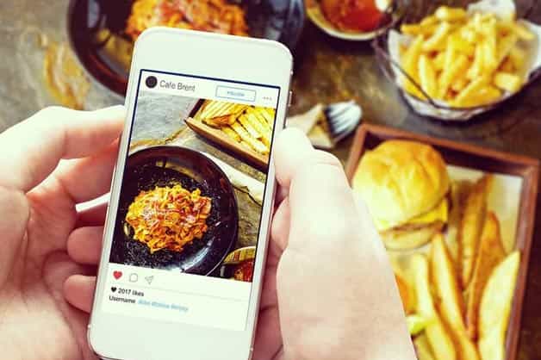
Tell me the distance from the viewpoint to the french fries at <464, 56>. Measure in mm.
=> 995
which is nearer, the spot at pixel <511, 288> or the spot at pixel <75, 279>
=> spot at pixel <75, 279>
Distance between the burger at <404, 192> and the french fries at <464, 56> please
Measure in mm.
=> 149
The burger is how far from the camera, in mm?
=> 965
